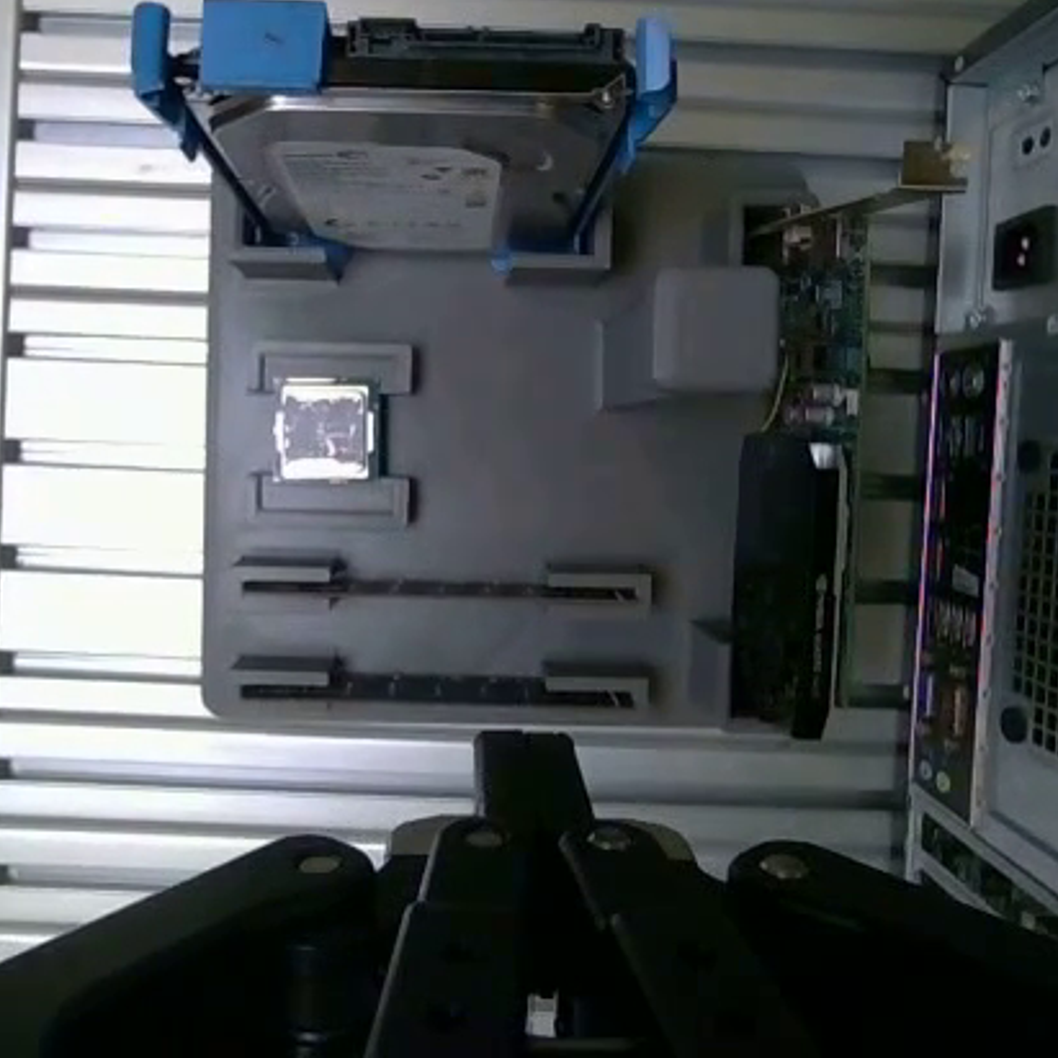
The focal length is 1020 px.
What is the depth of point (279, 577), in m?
0.349
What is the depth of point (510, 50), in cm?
22.0
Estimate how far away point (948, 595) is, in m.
0.347
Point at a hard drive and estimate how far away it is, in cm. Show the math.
Position in the image: (374, 132)
Opposite edges: (166, 122), (634, 149)
Size in pixels = √((634 - 166)² + (149 - 122)²) = 469 px
True size ≈ 11.2 cm
Distance = focal length · true size / size in pixels = 1020 · 11.2 / 469 = 24.4 cm
